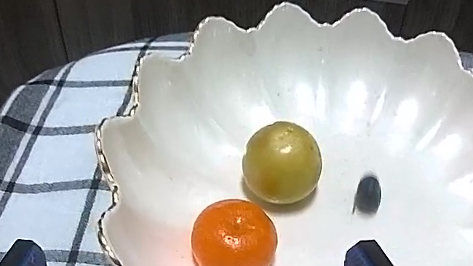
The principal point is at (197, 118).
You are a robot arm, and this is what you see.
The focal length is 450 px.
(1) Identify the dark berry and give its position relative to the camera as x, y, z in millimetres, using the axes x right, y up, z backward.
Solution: (113, -42, -272)
